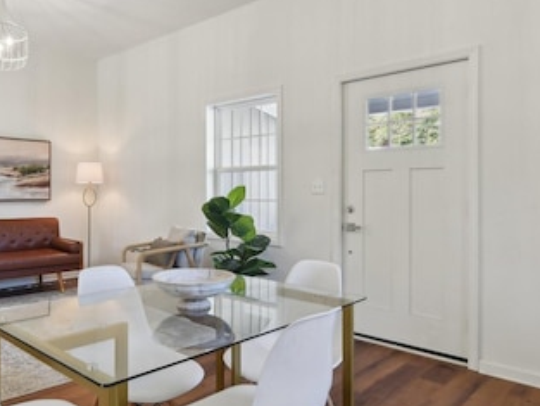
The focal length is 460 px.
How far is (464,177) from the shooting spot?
10.9 feet

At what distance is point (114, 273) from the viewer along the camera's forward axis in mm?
2283

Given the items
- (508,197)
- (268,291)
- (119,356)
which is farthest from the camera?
(508,197)

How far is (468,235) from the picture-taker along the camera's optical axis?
10.9ft

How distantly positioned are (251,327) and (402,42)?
8.63 feet

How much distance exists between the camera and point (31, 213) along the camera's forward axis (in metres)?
5.36

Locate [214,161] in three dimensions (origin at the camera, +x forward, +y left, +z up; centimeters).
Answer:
(487, 61, 44)

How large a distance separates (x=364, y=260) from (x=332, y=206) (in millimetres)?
482

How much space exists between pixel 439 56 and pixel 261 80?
1.55 meters

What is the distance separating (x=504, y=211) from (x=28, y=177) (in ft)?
16.0

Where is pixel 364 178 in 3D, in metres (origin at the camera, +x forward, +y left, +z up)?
(3.77, -0.70, 0.19)

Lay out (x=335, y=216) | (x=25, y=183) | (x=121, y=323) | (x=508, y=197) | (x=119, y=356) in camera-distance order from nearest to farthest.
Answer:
(x=119, y=356), (x=121, y=323), (x=508, y=197), (x=335, y=216), (x=25, y=183)

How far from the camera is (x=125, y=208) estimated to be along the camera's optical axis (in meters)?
5.70

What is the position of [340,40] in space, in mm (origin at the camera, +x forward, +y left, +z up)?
(3843, -532, 1306)

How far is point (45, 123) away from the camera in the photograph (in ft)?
17.9

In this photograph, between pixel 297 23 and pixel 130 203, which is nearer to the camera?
pixel 297 23

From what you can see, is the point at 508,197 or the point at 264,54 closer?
the point at 508,197

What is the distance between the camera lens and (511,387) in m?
3.10

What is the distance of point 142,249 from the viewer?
457cm

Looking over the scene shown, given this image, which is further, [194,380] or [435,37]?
[435,37]

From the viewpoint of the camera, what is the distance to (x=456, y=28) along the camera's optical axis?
3348mm

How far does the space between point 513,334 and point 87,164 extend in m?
4.69

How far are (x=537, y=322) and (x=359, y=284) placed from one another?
1142 mm
